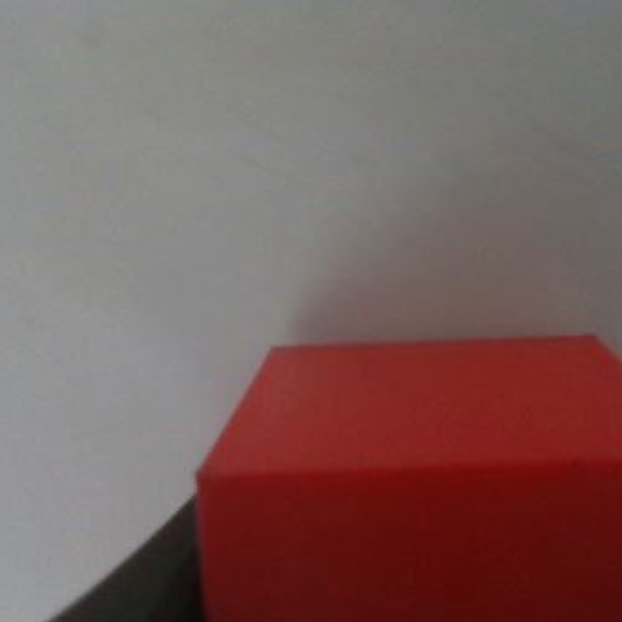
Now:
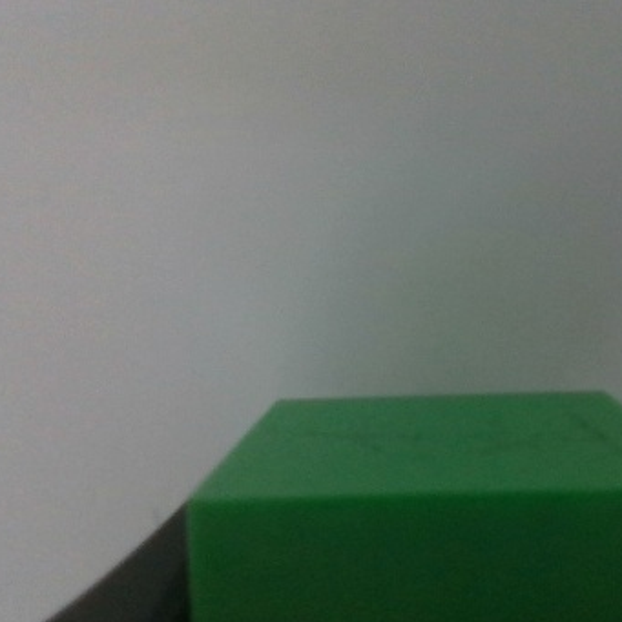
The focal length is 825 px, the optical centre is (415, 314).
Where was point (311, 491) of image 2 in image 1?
moved
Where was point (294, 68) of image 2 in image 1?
out of view
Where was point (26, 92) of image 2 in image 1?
out of view
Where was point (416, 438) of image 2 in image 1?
moved
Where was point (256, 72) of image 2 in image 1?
out of view
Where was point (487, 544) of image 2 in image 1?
moved
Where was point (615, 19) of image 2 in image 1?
out of view
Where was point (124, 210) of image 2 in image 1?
out of view
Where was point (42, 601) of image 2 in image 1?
out of view
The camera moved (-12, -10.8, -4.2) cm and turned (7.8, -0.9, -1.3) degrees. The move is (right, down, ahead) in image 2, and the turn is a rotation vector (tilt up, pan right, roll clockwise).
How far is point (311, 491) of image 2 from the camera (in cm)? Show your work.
In image 1: it moved, so can't triangulate
Estimated depth ≈ 8.7 cm
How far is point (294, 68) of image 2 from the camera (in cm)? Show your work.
In image 1: out of view, so can't triangulate
Estimated depth ≈ 14.8 cm
